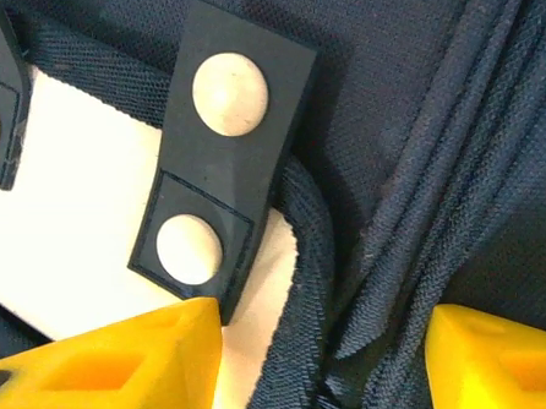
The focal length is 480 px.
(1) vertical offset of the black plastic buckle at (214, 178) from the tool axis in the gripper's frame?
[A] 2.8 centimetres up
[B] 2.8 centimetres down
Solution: A
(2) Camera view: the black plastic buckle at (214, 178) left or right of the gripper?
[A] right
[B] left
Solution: B
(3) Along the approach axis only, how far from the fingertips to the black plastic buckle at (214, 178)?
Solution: 0.7 centimetres
